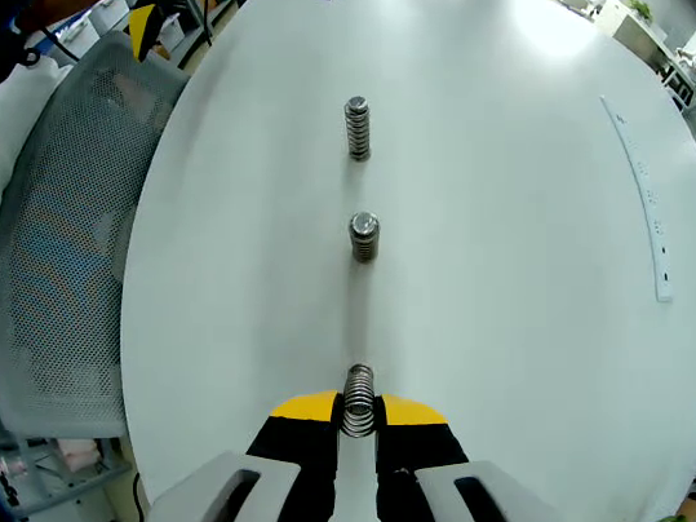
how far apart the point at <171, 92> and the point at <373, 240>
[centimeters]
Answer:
approx. 33.2 centimeters
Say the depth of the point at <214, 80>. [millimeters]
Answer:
approx. 239 millimeters
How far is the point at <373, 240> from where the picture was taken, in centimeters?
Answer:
approx. 14.1 centimeters
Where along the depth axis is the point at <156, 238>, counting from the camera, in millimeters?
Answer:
approx. 201 millimeters
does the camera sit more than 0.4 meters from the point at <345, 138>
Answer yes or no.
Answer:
no
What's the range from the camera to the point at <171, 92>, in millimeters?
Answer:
approx. 246 millimeters
